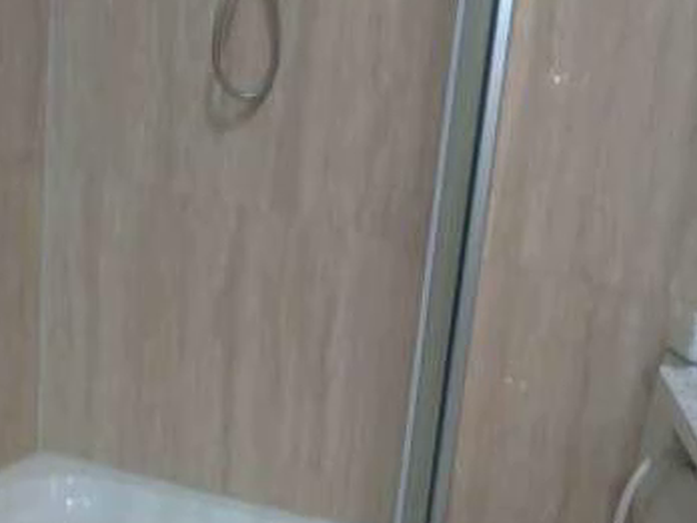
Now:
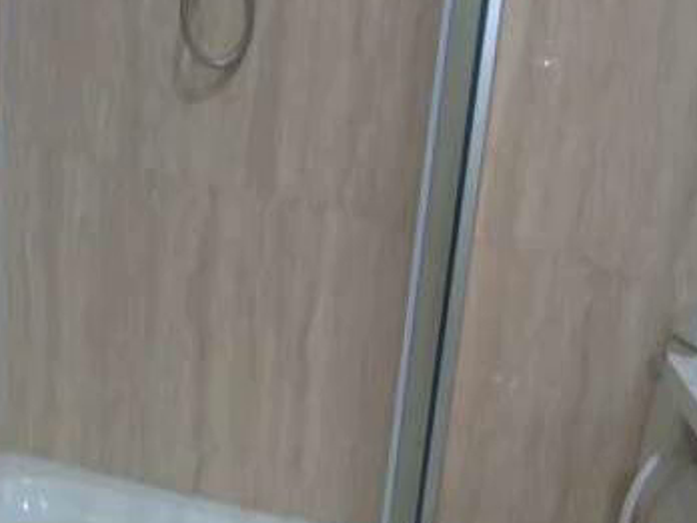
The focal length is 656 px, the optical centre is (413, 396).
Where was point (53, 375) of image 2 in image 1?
[92, 383]
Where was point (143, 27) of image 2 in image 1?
[177, 63]
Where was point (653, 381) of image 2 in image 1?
[649, 390]
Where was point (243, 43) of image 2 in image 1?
[269, 77]
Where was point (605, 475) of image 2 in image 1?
[605, 479]
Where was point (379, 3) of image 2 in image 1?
[394, 40]
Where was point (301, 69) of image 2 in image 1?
[322, 101]
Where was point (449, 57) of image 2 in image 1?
[457, 102]
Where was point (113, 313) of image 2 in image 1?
[148, 326]
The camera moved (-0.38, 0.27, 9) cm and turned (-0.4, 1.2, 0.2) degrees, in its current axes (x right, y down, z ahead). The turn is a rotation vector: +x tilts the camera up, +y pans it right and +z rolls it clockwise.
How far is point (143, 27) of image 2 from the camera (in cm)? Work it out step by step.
Match in image 1: (177, 63)
Lens distortion: small, but non-square pixels can throw off triangulation
Depth: about 115.2 cm
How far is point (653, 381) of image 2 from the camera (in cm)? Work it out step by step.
Match in image 1: (649, 390)
Lens distortion: small
Without the rotation = (649, 390) rotated by (0.4, -1.2, -0.2) degrees = (634, 385)
Disparity in x = 634 - 653 = -19 px
Pixels from centre = 634 - 413 = 221 px
Depth = (focal length * move right - pixels from centre * move ahead) / disparity = (656 * (-0.38) - 221 * 9) / (-19) = (-249.28 - 1989) / (-19) = -2238.28 / (-19) = 117.8 cm
